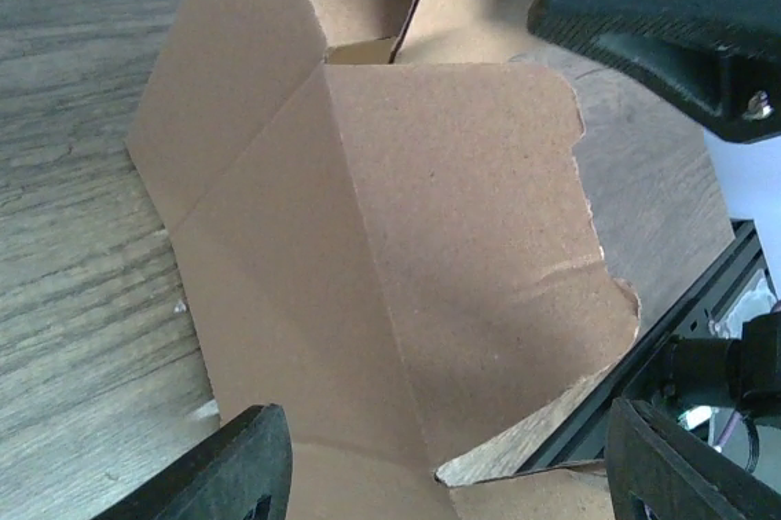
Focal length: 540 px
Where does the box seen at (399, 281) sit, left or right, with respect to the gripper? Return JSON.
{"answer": "left"}

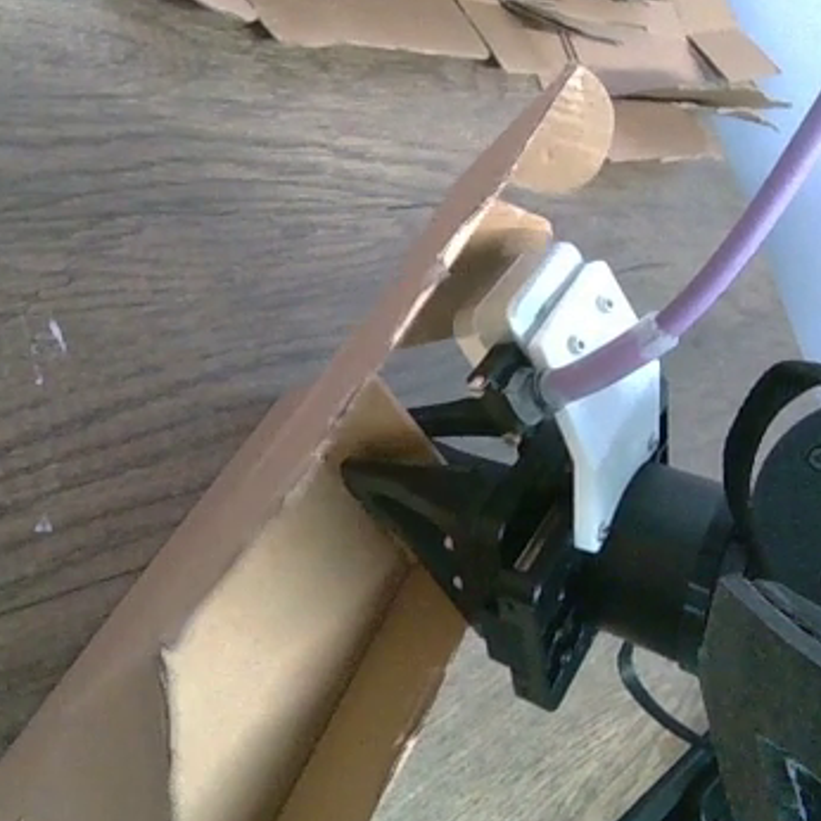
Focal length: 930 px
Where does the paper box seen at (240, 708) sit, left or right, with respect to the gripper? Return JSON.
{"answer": "left"}

